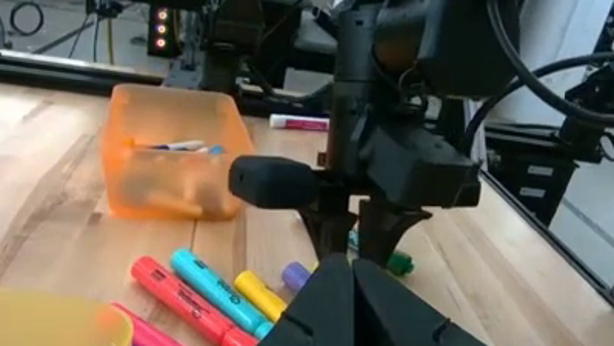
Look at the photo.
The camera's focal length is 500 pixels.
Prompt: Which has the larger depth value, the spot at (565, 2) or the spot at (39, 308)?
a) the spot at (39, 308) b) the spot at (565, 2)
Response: b) the spot at (565, 2)

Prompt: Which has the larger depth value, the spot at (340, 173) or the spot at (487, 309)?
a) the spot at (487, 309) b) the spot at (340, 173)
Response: a) the spot at (487, 309)

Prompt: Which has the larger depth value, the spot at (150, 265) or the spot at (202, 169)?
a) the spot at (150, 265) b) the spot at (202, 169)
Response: b) the spot at (202, 169)

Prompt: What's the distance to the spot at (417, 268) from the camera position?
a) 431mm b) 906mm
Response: a) 431mm

